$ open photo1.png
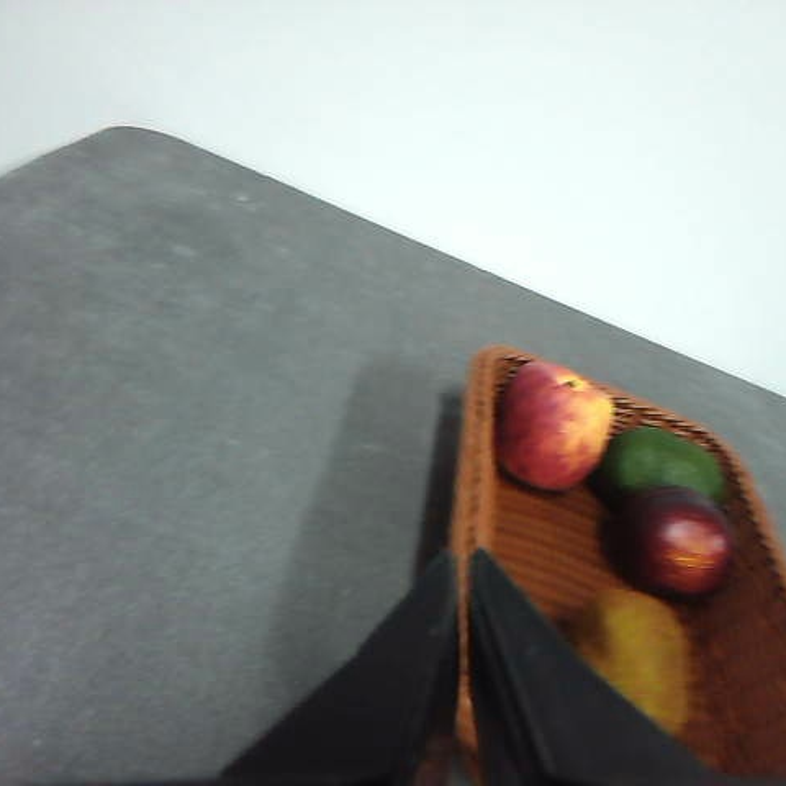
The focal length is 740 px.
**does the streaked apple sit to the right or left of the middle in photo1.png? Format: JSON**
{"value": "right"}

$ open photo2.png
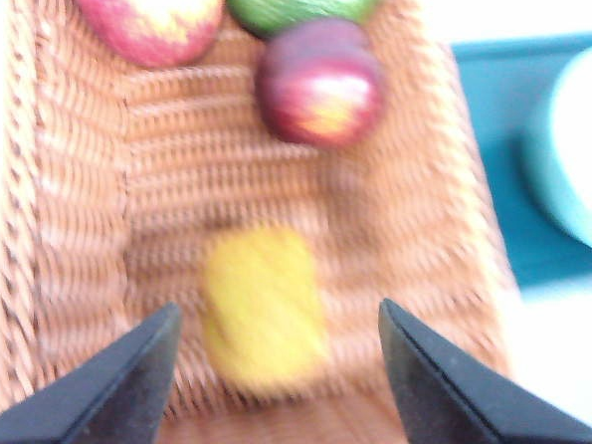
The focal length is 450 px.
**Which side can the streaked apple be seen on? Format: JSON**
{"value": "left"}

